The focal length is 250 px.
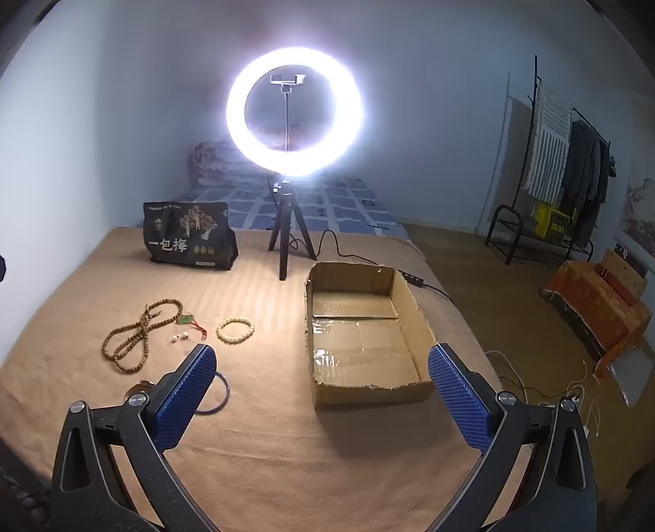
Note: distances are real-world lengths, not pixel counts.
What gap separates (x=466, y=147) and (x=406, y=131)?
529mm

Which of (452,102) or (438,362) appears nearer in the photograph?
(438,362)

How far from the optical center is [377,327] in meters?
0.419

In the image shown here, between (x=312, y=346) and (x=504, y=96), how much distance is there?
2.372 m

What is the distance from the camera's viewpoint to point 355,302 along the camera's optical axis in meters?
0.471

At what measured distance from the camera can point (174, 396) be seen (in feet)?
0.222

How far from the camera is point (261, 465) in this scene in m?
0.214

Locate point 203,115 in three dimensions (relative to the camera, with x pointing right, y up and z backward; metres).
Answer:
(-0.693, 0.911, -1.141)

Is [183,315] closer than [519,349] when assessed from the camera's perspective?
Yes

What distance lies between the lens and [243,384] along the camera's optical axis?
305mm

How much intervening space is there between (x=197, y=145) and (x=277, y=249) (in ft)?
3.008

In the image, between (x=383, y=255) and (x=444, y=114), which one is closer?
(x=383, y=255)

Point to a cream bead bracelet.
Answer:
(236, 330)

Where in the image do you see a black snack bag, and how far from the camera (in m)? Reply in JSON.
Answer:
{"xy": [188, 242], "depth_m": 0.510}

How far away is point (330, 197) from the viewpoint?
1150mm

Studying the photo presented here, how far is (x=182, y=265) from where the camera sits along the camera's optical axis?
0.530 metres

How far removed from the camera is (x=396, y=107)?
1.428 m

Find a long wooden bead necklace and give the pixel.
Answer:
(137, 334)

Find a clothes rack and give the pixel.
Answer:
[565, 176]

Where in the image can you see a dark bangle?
[219,395]

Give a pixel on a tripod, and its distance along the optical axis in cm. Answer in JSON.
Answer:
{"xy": [293, 111], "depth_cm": 40.9}

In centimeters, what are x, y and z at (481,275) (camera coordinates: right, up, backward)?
(98.2, -2.0, -133.7)

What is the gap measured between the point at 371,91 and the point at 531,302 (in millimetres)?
1697
